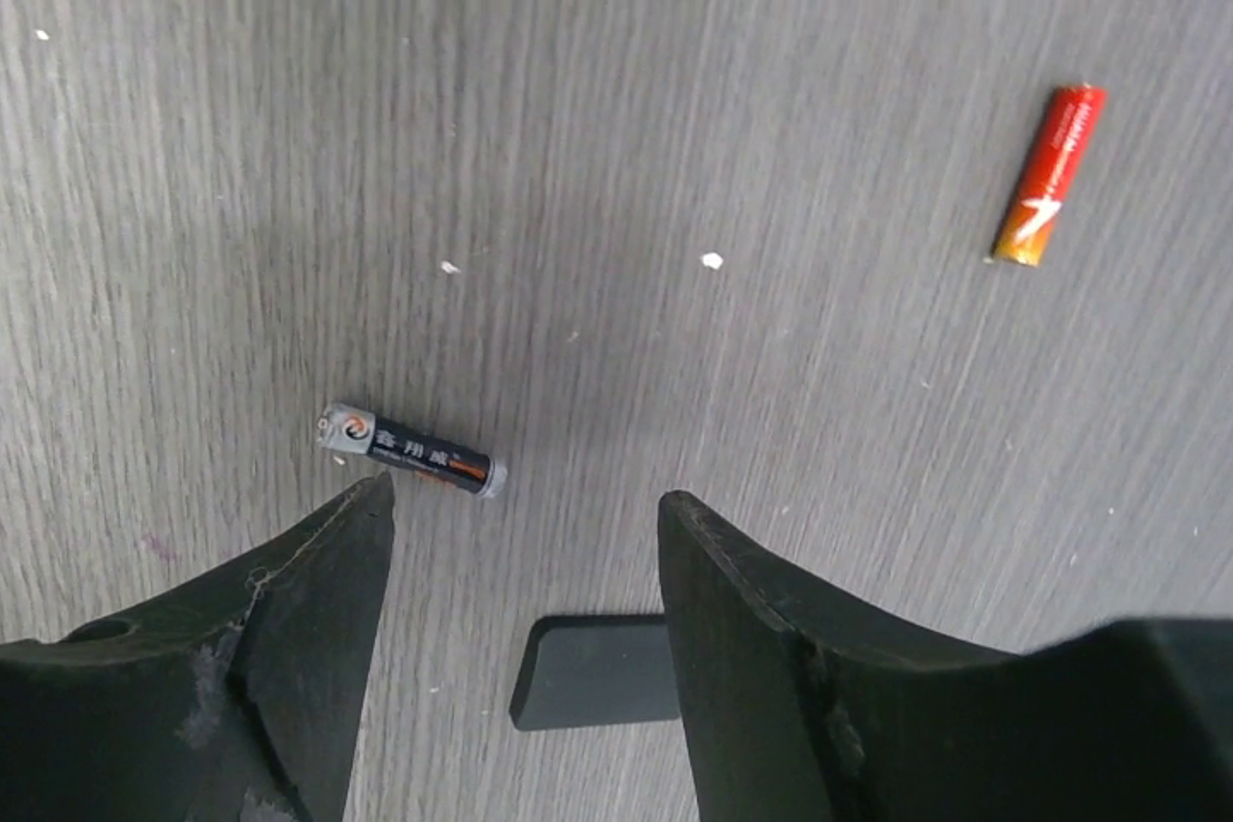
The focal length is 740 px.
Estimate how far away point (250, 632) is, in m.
0.075
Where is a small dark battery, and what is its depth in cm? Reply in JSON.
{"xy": [353, 432], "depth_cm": 15.6}
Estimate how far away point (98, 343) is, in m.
0.140
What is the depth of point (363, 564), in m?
0.123
